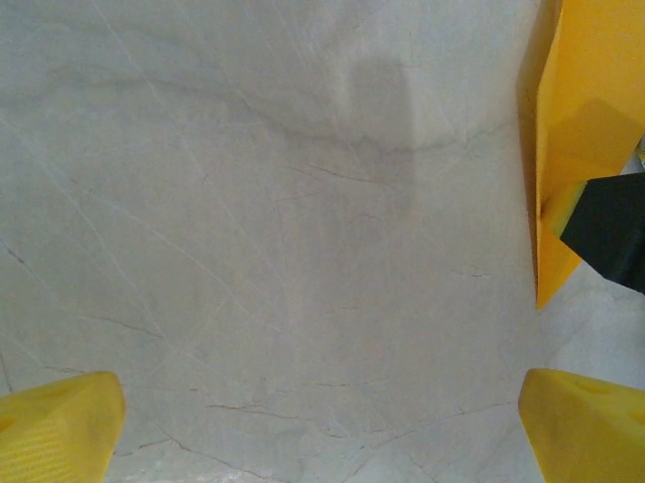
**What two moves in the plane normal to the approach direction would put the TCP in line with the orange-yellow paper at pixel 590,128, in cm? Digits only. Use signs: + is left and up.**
[-17.5, 2.8]

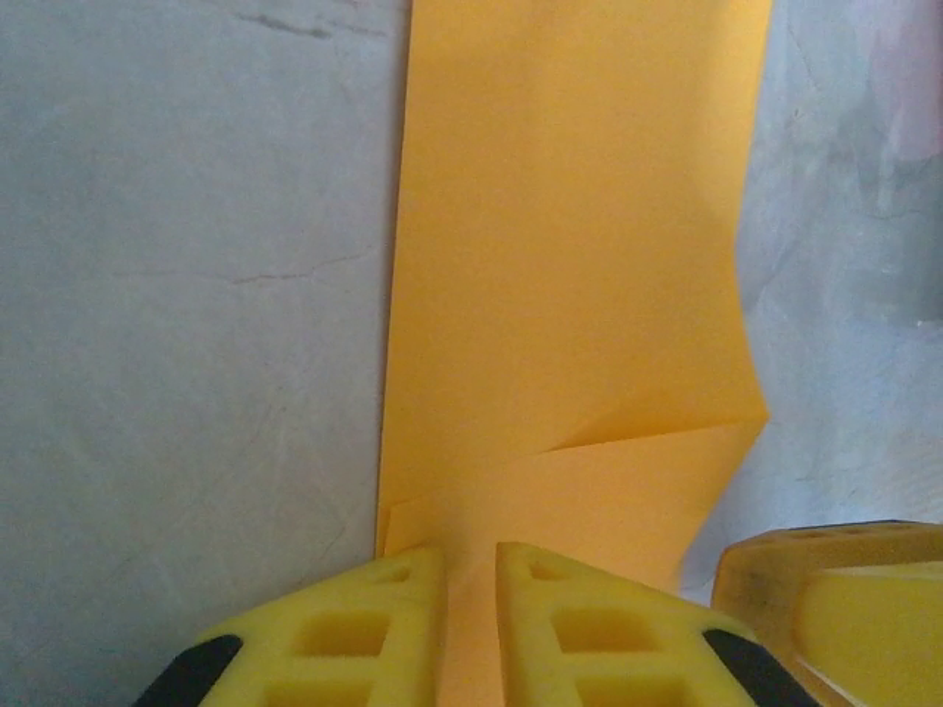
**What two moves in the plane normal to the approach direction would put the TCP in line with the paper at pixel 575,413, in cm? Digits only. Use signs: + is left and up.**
[-2.1, 1.3]

